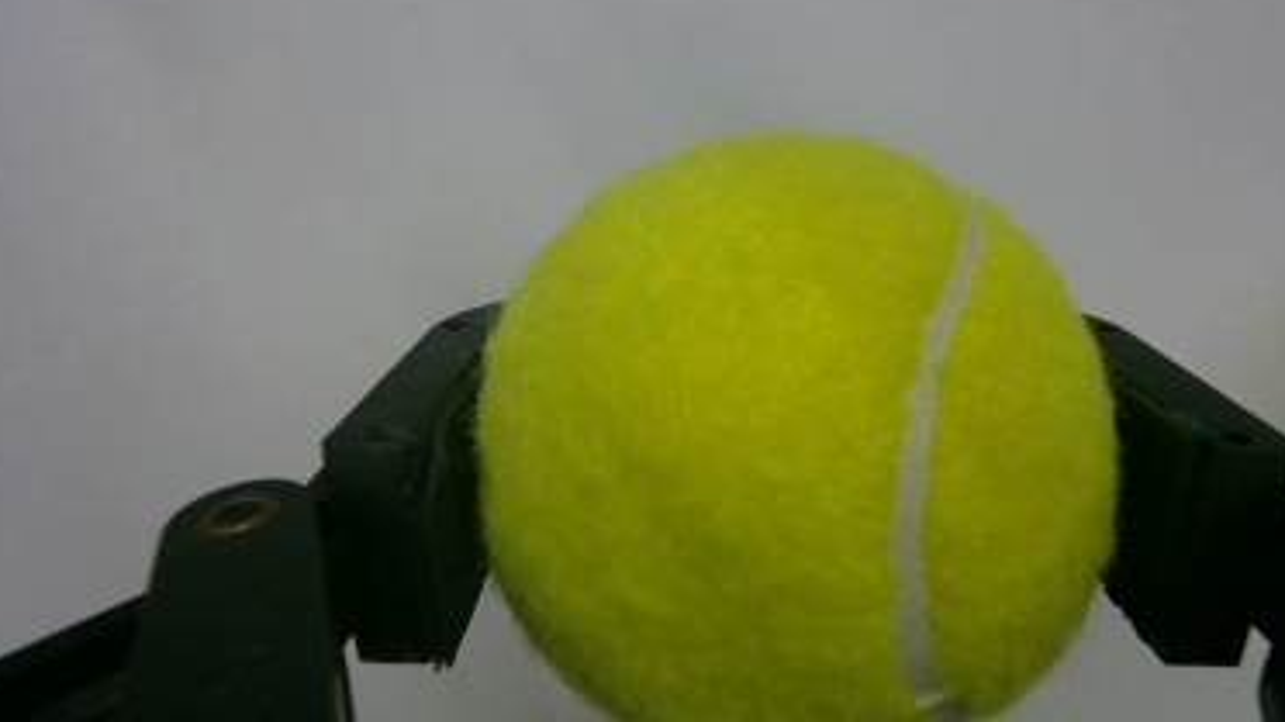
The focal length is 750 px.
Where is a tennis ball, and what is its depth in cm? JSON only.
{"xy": [796, 433], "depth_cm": 5.4}
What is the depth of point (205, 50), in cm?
18.9
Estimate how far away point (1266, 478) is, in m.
0.068
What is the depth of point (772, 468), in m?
0.054
